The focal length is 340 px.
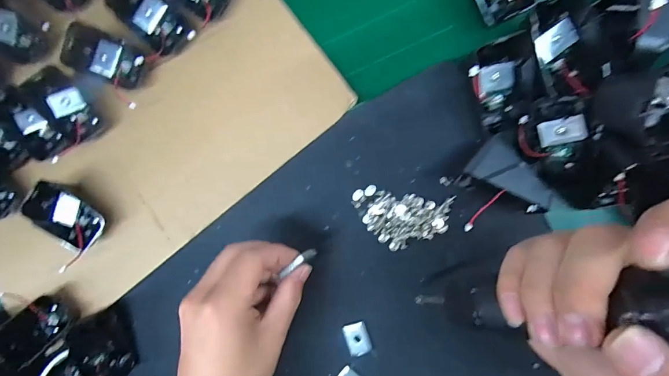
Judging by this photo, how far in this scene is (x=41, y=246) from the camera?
1.223 ft

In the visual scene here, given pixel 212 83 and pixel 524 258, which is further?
pixel 212 83

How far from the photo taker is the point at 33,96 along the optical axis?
31.5cm

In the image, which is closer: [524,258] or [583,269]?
[583,269]

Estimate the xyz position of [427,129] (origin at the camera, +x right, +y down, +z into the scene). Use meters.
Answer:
(0.079, -0.050, 0.285)

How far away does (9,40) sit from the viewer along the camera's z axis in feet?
1.128

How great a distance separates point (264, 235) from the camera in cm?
30.5

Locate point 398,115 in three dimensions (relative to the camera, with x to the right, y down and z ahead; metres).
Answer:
(0.055, -0.062, 0.291)

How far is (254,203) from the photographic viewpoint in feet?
1.008

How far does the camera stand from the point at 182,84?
1.056 feet

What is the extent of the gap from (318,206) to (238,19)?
0.194 metres

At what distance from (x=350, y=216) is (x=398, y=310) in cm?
9.3

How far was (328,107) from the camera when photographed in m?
0.370

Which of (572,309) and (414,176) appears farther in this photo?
(414,176)

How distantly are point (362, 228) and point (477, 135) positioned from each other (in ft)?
0.401

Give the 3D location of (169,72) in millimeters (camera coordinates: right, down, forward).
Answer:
(-156, -110, 321)

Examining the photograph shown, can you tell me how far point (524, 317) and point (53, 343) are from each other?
1.363 feet

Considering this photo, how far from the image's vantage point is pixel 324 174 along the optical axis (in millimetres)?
305

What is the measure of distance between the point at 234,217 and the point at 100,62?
195 millimetres

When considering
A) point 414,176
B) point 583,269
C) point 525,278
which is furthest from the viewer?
point 414,176

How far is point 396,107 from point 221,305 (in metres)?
0.205

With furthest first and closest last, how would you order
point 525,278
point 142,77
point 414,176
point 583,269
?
point 142,77, point 414,176, point 525,278, point 583,269

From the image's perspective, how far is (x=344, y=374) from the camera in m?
0.306
